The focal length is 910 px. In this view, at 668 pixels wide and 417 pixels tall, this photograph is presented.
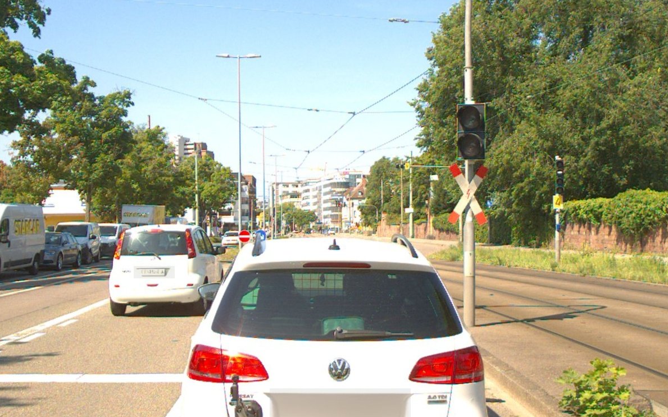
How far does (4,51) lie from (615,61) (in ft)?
116

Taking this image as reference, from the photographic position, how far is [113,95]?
55.1m

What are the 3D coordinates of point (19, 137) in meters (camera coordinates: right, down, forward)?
(-15.55, -3.38, 44.75)

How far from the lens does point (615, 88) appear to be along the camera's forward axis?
165 feet

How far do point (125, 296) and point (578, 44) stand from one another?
43621mm

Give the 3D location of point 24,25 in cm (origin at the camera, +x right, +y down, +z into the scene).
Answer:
(-1181, -666, 3452)

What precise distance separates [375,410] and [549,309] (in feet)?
36.3

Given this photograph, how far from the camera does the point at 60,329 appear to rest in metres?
13.5

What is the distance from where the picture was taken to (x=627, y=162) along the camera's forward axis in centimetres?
5064

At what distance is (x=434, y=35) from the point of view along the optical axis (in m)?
62.2

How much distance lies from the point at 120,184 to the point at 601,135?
32.5 meters

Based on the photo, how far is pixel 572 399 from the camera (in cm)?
695

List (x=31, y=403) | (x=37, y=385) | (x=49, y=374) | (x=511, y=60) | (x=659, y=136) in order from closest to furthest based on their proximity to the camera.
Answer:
1. (x=31, y=403)
2. (x=37, y=385)
3. (x=49, y=374)
4. (x=659, y=136)
5. (x=511, y=60)

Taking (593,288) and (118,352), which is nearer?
(118,352)

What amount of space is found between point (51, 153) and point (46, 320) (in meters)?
32.6

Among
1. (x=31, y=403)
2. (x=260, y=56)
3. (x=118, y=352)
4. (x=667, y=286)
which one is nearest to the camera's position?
(x=31, y=403)

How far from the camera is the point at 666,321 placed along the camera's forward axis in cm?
1298

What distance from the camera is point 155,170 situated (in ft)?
206

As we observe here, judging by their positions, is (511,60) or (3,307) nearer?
(3,307)

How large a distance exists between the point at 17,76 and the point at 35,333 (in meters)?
26.0

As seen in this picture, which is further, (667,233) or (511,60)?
(511,60)

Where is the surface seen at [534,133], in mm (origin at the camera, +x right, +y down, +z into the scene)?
(11336, -4032, 51595)

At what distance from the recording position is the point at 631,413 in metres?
6.45
